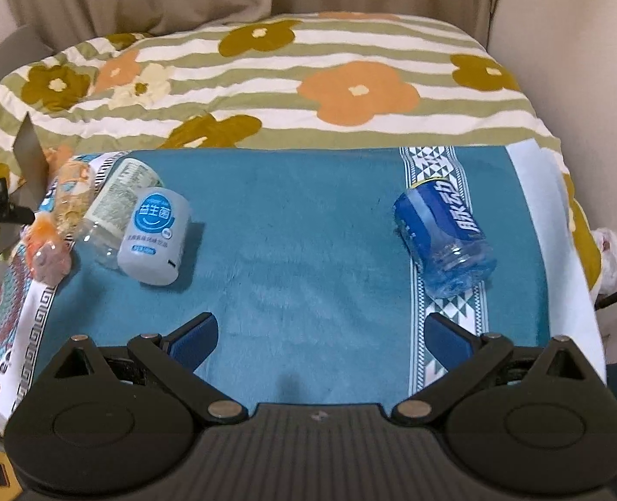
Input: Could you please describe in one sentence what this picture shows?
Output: A black gripper with two jaws is held above a blue cloth with patterned bands, with several printed, cup-like plastic items lying on it and a striped, flowered bedspread behind.
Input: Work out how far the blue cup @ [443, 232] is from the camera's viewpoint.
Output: Maybe 9.0 inches.
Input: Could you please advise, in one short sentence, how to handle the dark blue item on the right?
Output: Grip it gently around its sides so that it isn't crushed.
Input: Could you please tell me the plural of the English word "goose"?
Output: It is "geese".
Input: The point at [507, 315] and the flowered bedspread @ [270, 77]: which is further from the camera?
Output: The flowered bedspread @ [270, 77] is further away.
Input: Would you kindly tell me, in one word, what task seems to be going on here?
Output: Sorting
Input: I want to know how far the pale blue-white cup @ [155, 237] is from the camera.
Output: 10.0 inches from the camera.
